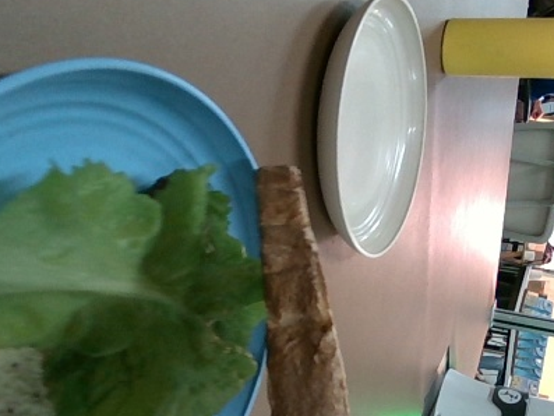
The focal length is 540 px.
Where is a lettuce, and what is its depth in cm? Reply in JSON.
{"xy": [134, 289], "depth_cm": 17.1}
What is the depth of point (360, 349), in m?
0.523
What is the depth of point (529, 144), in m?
1.765
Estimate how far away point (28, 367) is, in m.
0.174
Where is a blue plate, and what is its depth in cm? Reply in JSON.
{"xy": [124, 115], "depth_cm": 20.1}
